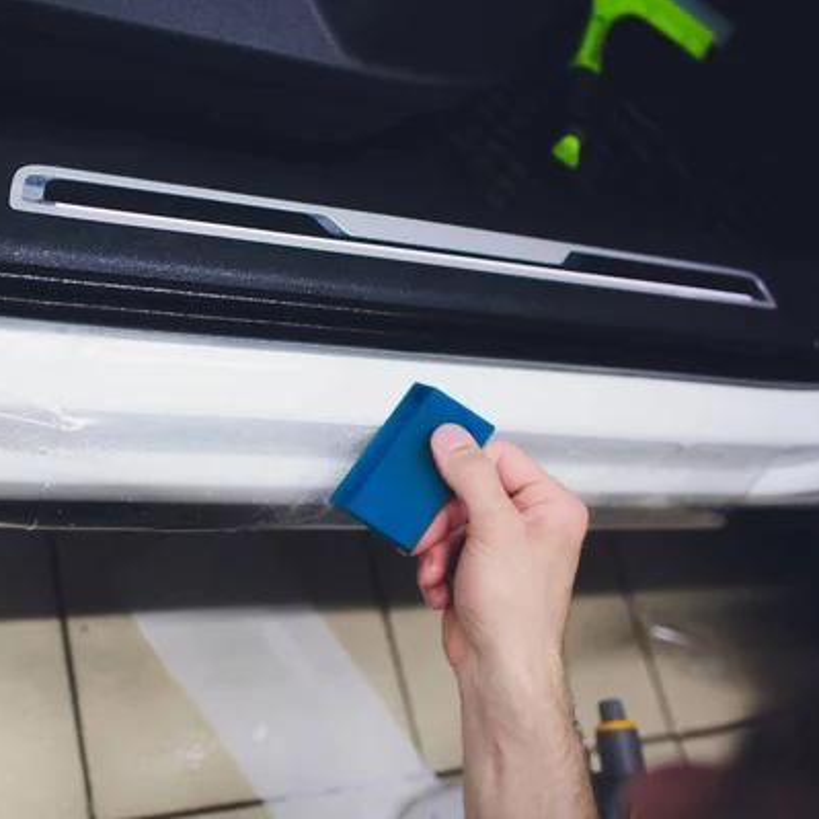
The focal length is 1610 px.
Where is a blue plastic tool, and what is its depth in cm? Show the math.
Location: (405, 466)
Edges: (370, 526), (446, 397)
Size in pixels = sqrt((446 - 370)**2 + (526 - 397)**2) = 150 px
Actual size ~ 8.9 cm
Distance from the camera = focal length * actual size / size in pixels = 1610 * 8.9 / 150 = 95.5 cm
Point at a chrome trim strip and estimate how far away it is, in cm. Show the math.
Location: (393, 232)
Edges: (11, 183), (774, 300)
Size in pixels = sqrt((774 - 11)**2 + (300 - 183)**2) = 772 px
Actual size ~ 49.2 cm
Distance from the camera = focal length * actual size / size in pixels = 1610 * 49.2 / 772 = 102.6 cm
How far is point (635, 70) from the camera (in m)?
1.29
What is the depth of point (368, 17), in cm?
94.8
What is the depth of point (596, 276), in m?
1.06
